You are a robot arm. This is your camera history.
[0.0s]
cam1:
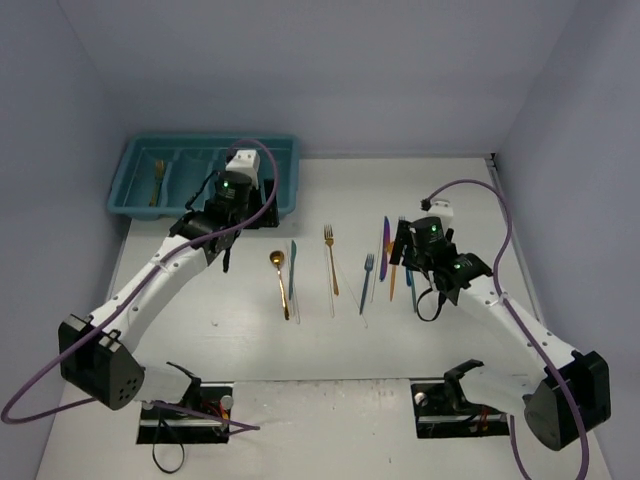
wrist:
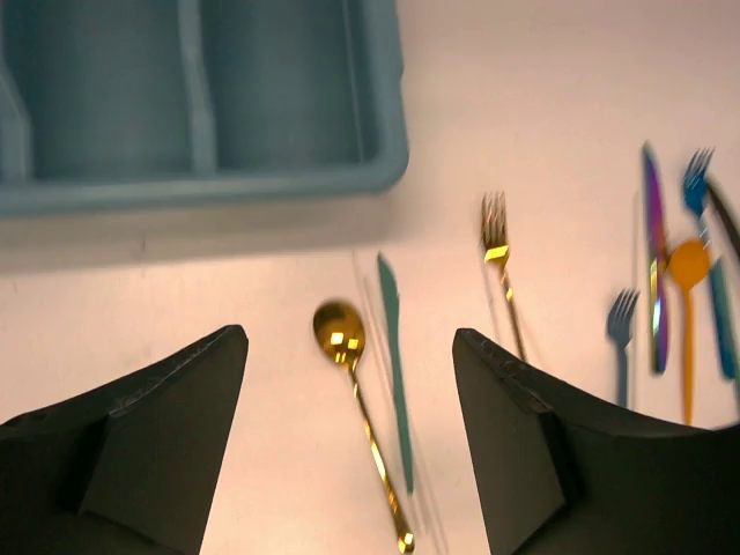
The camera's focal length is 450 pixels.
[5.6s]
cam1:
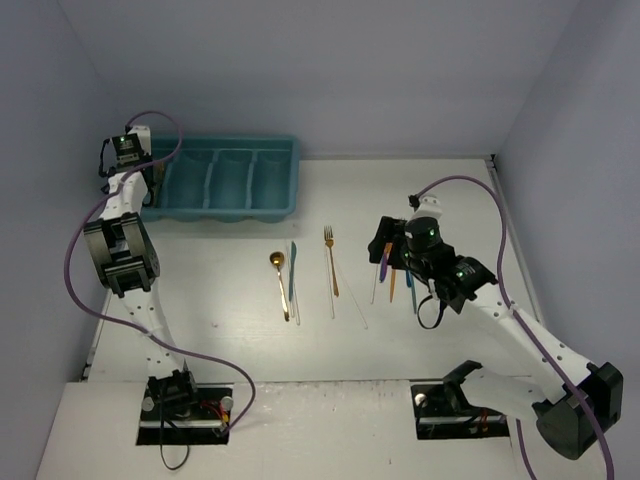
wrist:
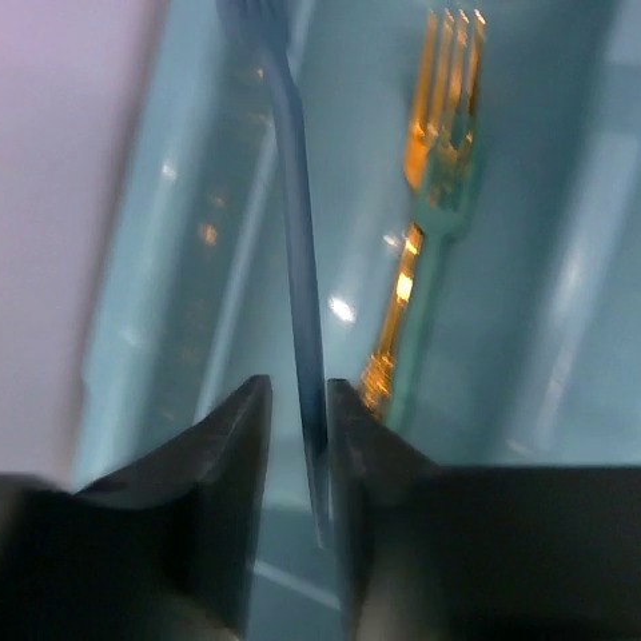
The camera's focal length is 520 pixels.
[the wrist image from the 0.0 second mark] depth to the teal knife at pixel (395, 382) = 364 millimeters
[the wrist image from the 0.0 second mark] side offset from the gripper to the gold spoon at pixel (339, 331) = left: 16 millimeters
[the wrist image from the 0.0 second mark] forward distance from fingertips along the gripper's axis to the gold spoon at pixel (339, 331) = 116 millimeters
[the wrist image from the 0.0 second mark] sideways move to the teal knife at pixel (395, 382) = right: 30 millimeters
